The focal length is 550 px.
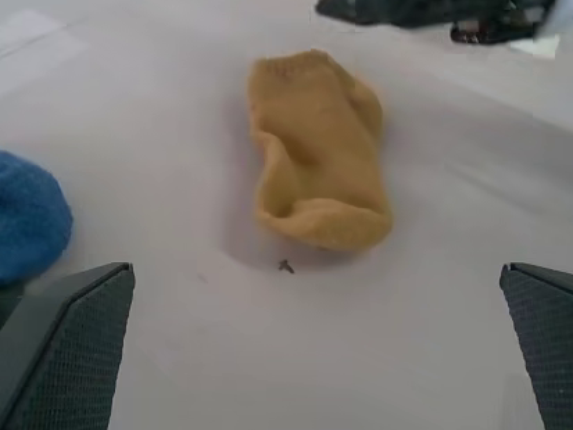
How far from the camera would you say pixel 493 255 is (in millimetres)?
278

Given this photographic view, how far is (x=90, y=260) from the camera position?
0.713ft

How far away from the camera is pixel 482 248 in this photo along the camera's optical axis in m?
0.280

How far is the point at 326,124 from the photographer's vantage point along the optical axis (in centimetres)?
29.4

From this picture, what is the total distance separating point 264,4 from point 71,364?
1.313 ft

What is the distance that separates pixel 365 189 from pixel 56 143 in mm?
153

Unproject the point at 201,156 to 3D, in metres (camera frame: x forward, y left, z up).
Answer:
(0.279, 0.043, 0.030)

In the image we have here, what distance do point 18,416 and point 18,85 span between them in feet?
0.901

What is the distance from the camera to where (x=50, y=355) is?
0.217ft

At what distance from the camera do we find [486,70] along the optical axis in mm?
431

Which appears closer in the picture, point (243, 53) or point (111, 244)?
point (111, 244)

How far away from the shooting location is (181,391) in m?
0.189

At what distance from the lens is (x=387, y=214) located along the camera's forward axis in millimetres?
263

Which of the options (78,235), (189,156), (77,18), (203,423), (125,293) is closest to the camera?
(125,293)

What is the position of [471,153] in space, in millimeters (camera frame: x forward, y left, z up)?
(341, -113, 38)

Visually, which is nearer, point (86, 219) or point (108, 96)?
point (86, 219)

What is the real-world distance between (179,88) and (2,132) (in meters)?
0.101

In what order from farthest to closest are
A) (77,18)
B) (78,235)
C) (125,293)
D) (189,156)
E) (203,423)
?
(77,18), (189,156), (78,235), (203,423), (125,293)

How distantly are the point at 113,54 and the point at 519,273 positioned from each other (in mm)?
292

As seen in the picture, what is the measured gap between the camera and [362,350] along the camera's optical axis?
21.8 centimetres

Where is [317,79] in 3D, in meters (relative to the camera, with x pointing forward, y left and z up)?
(0.307, -0.016, 0.075)

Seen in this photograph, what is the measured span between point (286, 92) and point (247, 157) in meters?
0.046

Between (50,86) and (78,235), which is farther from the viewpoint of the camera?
(50,86)
